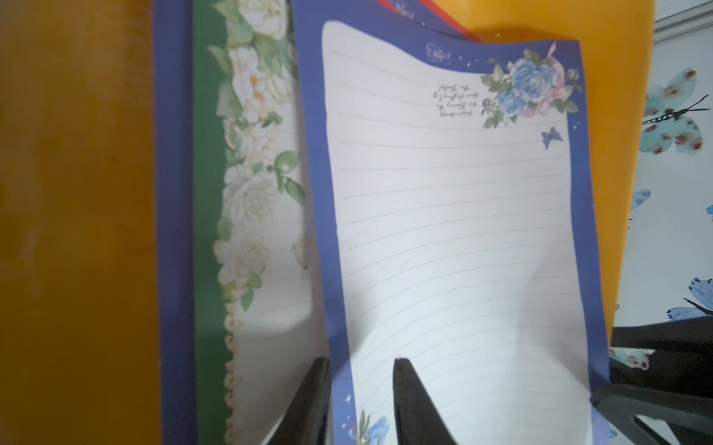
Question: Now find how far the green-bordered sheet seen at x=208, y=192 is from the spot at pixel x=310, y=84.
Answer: Somewhere around 4.5 centimeters.

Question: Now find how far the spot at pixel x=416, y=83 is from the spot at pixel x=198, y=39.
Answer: Somewhere around 8.2 centimeters.

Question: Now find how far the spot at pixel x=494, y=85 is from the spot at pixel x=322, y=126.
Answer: Somewhere around 9.7 centimeters.

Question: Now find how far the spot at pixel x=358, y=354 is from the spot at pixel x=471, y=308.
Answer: Somewhere around 7.0 centimeters.

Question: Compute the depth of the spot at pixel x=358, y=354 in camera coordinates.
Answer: Estimated at 10.1 centimeters.

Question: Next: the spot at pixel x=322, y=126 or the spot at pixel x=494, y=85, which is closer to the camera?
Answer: The spot at pixel x=322, y=126, I think.

